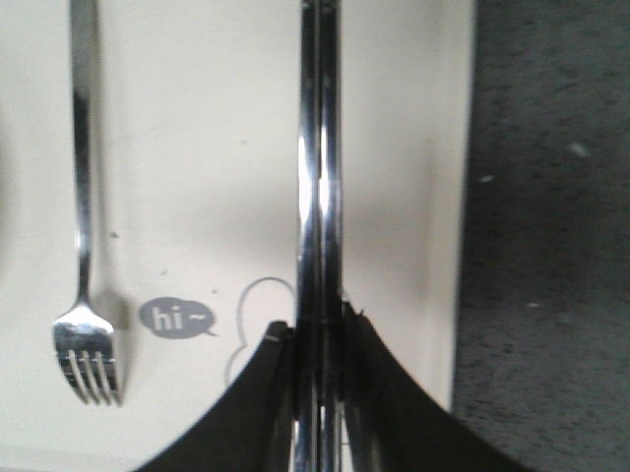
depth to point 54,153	0.200 m.
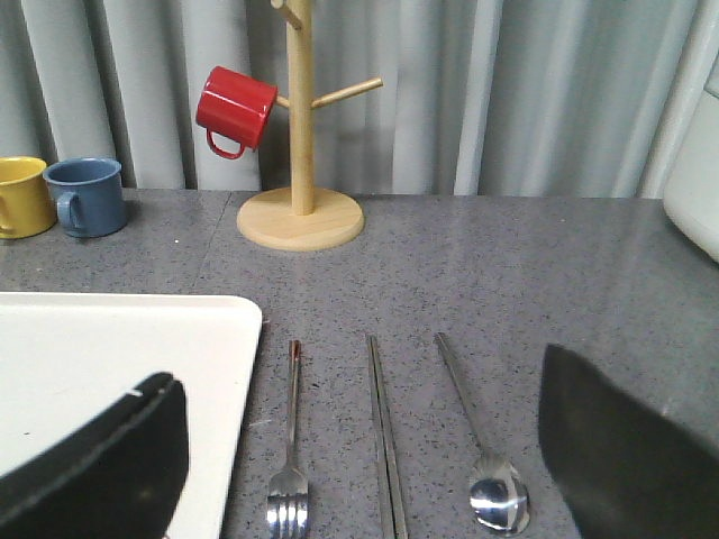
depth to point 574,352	0.472 m.
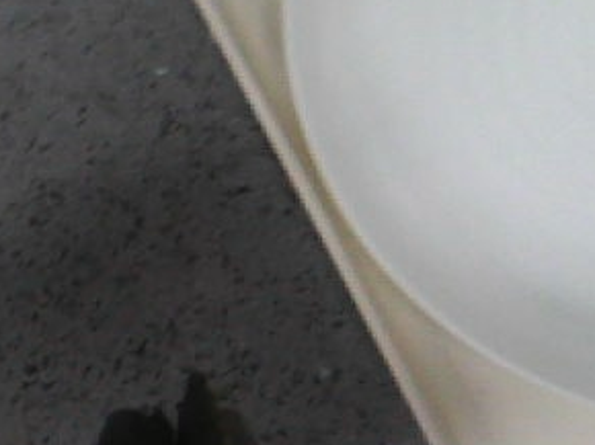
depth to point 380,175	0.241 m.
